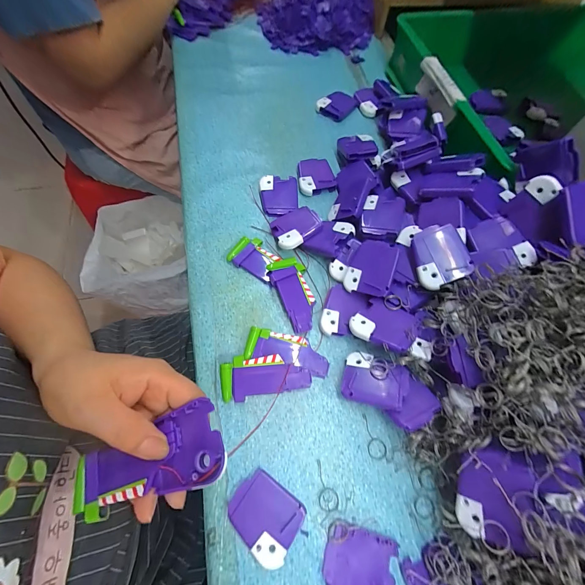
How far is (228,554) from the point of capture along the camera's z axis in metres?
0.243

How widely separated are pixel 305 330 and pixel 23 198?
1583mm

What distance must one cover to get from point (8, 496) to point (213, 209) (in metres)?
0.327

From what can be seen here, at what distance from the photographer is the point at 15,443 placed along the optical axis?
19.5cm

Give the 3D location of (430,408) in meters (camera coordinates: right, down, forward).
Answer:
(0.127, 0.106, 0.265)

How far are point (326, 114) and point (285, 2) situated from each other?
0.910 ft

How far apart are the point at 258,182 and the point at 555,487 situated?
0.420 m

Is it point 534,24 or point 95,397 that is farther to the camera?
point 534,24

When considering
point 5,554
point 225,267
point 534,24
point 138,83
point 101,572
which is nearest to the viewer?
point 5,554

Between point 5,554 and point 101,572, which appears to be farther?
point 101,572

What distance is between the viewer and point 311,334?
0.323 meters

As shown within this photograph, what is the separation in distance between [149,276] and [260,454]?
1.843ft

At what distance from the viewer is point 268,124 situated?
47.4 cm

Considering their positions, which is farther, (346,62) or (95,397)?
(346,62)

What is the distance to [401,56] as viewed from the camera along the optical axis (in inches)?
18.09

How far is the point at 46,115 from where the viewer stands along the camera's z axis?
2.138 feet

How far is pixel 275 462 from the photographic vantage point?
10.72 inches

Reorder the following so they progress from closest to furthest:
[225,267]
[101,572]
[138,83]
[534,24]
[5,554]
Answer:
[5,554]
[101,572]
[225,267]
[534,24]
[138,83]

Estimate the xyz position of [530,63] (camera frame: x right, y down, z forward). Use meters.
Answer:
(0.455, -0.438, 0.552)

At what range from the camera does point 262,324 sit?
12.83 inches

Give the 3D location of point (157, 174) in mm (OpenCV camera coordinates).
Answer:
(-325, -283, 693)

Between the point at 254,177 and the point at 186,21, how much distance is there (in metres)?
0.510

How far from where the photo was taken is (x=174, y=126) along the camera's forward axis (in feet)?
2.193
